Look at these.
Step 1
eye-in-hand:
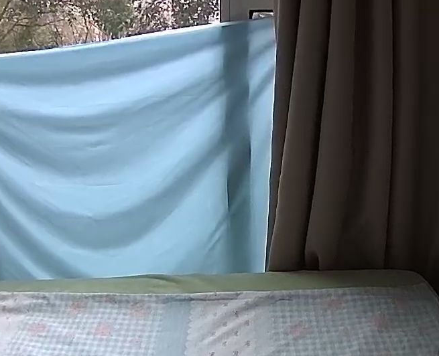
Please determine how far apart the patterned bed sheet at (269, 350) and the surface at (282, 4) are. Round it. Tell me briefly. Approximately 73 cm.
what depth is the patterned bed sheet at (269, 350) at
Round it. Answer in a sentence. The camera is 75 cm from the patterned bed sheet at (269, 350).
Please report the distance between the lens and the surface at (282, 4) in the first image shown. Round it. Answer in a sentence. It's roughly 84 cm from the lens.
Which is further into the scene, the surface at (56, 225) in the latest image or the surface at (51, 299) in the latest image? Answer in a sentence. The surface at (56, 225) in the latest image is farther.
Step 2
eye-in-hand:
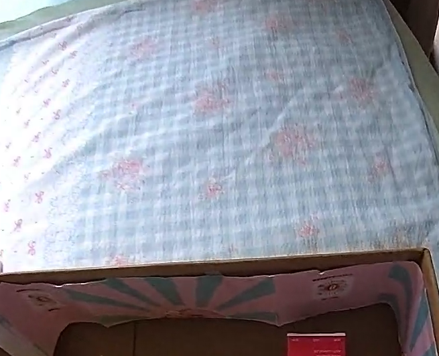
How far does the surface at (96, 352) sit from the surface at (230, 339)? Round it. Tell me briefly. About 12 cm apart.
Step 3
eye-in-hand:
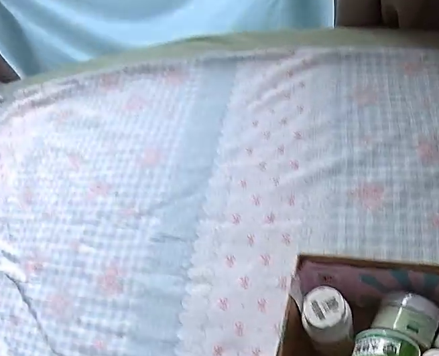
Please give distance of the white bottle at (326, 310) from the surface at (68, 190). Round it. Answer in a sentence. The distance is about 52 cm.
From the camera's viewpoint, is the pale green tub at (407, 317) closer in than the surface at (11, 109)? Yes
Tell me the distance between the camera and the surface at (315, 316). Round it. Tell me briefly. About 34 cm.
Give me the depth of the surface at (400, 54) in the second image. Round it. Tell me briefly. 45 cm or so.
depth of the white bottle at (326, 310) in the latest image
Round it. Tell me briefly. About 34 cm from the camera.
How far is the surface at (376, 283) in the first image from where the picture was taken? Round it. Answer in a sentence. The camera is 92 cm from the surface at (376, 283) in the first image.
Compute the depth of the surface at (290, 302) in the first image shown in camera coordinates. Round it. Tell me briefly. Roughly 87 cm.
